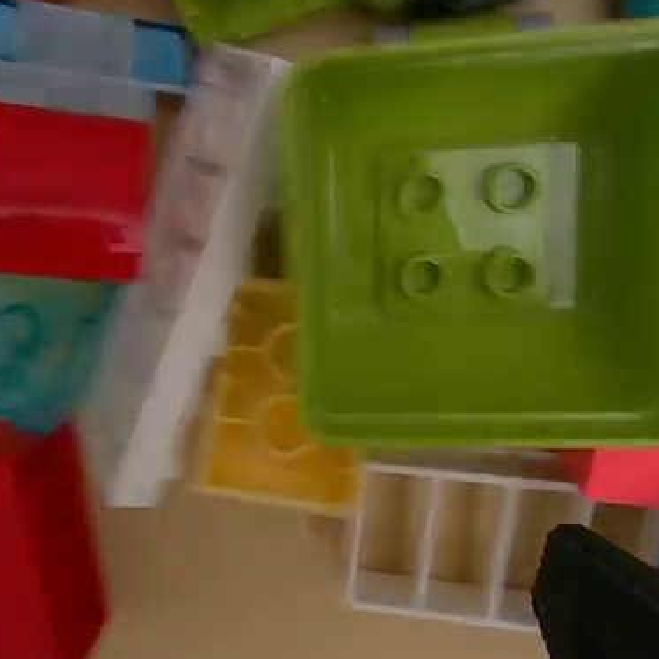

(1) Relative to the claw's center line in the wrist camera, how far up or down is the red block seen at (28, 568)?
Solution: down: 4.8 cm
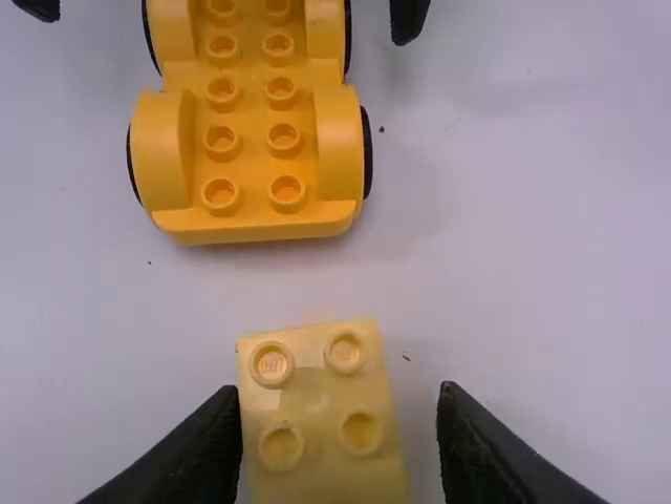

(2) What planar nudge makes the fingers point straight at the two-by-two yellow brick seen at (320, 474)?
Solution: left: 0.4 cm, then down: 0.3 cm
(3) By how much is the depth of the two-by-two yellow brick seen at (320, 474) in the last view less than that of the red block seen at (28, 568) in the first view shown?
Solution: 7.5 cm
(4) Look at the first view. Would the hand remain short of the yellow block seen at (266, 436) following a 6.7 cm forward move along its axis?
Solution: no
